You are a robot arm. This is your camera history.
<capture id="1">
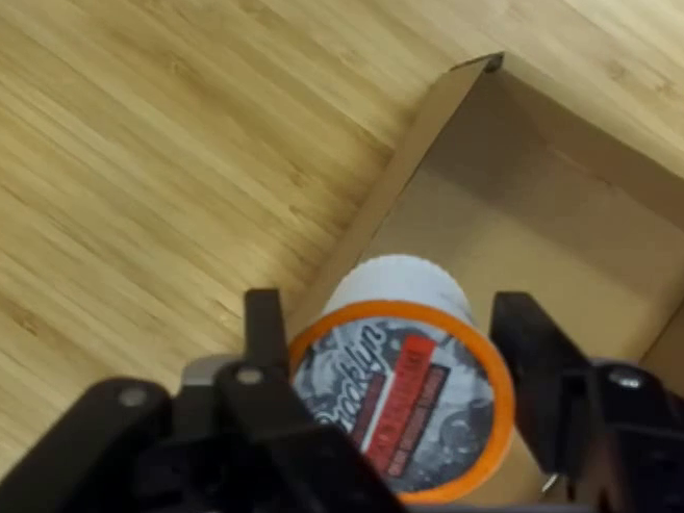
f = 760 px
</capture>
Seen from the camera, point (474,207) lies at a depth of 34.2 centimeters.
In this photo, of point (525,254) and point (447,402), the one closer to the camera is point (447,402).
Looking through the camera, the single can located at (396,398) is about 16.4 centimeters away.
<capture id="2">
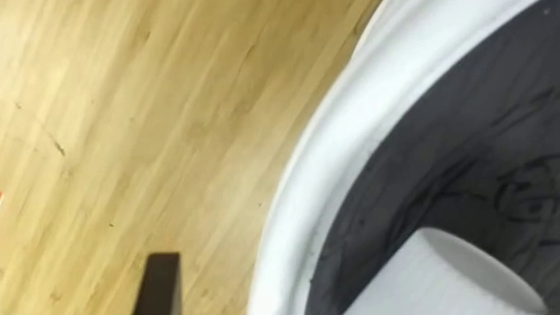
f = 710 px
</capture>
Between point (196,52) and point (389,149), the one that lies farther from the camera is point (196,52).
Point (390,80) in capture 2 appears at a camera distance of 16.6 centimeters.
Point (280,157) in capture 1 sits 33.1 centimeters from the camera.
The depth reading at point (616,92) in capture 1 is 34.1 centimeters.
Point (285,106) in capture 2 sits 37.0 centimeters from the camera.
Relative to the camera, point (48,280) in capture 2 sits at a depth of 44.8 centimeters.
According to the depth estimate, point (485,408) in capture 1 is 16.3 centimeters from the camera.
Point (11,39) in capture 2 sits 39.3 centimeters from the camera.
